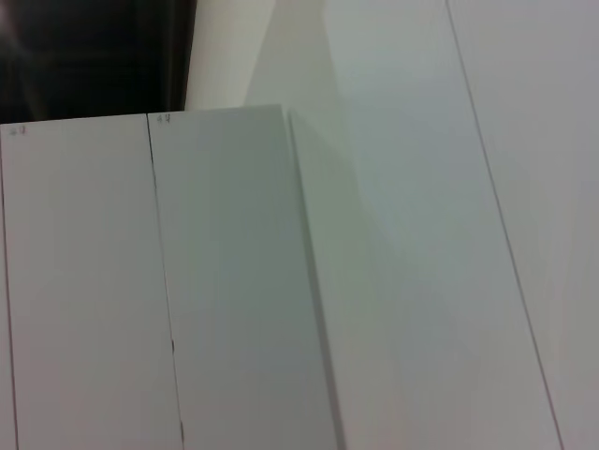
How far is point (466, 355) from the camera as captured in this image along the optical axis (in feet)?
2.415

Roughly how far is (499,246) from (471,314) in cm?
11.1

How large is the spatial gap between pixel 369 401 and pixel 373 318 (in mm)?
182

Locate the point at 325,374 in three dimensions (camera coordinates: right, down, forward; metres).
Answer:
(0.046, 0.351, 1.347)

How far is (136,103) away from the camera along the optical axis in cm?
431.3

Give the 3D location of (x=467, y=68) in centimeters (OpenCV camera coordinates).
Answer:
(19.0, -18.5, 67.2)

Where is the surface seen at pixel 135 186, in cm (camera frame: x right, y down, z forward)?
(-43.5, -10.3, 145.1)

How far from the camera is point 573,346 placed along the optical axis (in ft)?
1.829

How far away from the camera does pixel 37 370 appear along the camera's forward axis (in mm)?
1350

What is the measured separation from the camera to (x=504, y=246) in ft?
2.099

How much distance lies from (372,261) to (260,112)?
0.669 meters

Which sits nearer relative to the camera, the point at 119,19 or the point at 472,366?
the point at 472,366

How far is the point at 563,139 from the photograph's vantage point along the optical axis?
54.2cm

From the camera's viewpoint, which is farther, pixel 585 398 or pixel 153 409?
pixel 153 409

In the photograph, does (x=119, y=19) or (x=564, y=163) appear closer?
(x=564, y=163)

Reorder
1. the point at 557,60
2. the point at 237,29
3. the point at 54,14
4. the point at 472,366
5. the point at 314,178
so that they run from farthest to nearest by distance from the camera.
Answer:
the point at 54,14
the point at 237,29
the point at 314,178
the point at 472,366
the point at 557,60

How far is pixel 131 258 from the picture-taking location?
1409 millimetres

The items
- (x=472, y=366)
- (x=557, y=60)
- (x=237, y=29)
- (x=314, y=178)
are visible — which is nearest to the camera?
(x=557, y=60)

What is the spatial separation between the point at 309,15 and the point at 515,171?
701 millimetres

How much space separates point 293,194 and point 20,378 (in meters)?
0.783

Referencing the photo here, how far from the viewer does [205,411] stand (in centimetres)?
133.3

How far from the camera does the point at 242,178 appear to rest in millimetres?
1460

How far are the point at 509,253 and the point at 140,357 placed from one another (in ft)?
3.261
